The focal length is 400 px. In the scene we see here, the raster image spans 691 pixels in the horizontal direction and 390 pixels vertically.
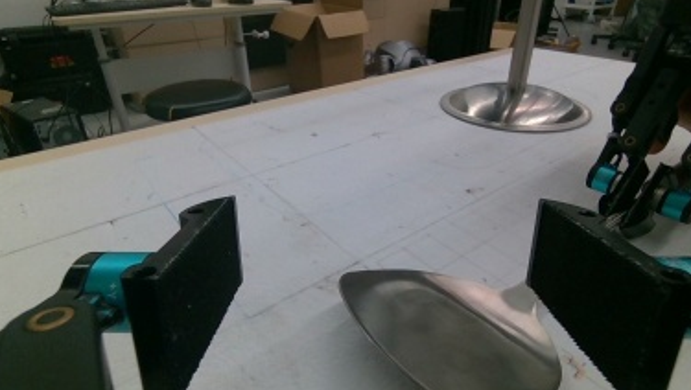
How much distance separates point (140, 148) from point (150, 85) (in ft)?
5.35

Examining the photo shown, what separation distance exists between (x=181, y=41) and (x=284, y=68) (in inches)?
34.52

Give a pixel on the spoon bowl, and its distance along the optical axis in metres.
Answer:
(448,335), 0.158 metres

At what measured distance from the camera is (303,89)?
8.169 feet

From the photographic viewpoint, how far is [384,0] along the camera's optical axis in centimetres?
289.1

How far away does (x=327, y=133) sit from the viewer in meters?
0.37

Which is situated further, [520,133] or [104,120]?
[104,120]

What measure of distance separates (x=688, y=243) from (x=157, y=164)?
35.8 cm

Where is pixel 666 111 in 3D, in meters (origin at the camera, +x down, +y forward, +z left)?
(-0.046, 0.216, -0.174)

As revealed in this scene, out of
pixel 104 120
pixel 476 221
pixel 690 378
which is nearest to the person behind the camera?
pixel 690 378

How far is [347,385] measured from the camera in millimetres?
150

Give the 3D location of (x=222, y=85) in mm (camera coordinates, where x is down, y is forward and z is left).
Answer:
(-342, 1254, 386)

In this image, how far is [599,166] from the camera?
0.759 ft

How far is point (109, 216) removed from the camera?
25.4cm

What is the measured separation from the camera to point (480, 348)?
6.00 inches

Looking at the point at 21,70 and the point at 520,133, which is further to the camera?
the point at 21,70

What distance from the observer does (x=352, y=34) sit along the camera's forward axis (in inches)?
84.75

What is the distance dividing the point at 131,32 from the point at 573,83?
1.86 metres
